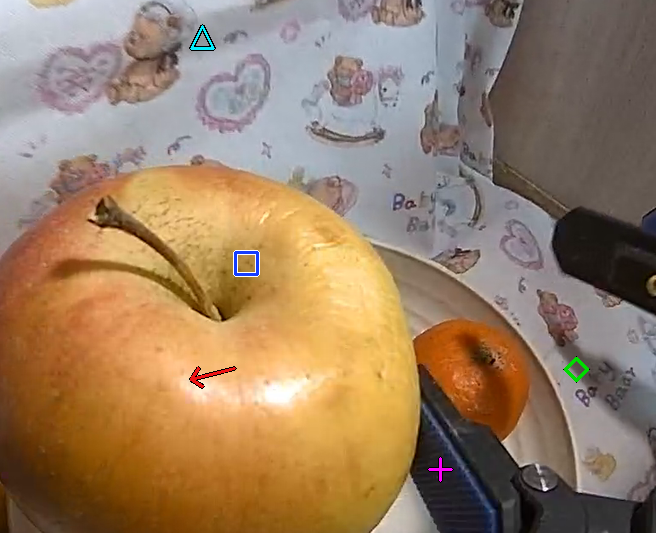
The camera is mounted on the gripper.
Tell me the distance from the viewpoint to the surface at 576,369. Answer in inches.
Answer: 9.5
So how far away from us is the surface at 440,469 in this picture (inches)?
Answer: 3.6
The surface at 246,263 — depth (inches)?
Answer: 3.5
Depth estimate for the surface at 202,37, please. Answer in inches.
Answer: 6.5
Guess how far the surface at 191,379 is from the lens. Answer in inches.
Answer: 2.7
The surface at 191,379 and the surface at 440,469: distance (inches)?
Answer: 2.0
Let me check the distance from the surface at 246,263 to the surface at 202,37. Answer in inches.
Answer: 4.5
